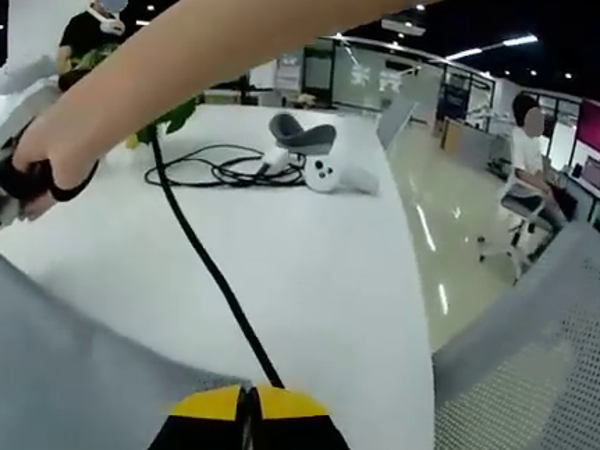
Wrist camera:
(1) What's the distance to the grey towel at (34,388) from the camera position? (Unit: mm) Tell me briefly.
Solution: Depth: 124 mm.
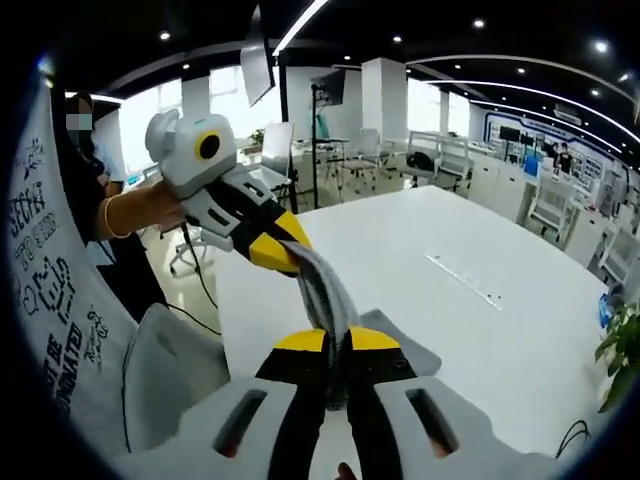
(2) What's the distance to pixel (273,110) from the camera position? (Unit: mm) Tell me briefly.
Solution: Depth: 4122 mm.
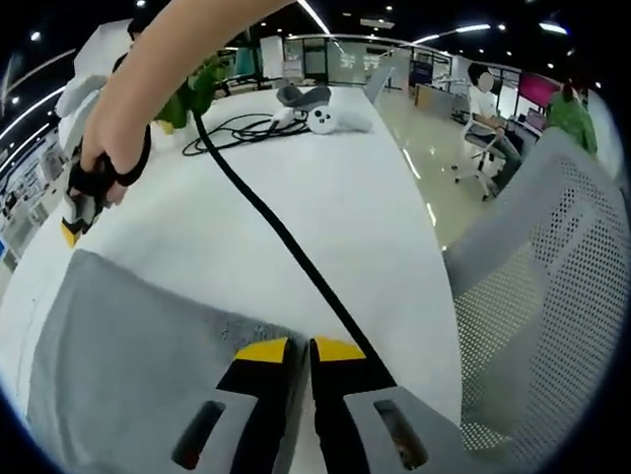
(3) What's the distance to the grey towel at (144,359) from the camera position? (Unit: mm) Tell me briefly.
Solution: Depth: 106 mm.
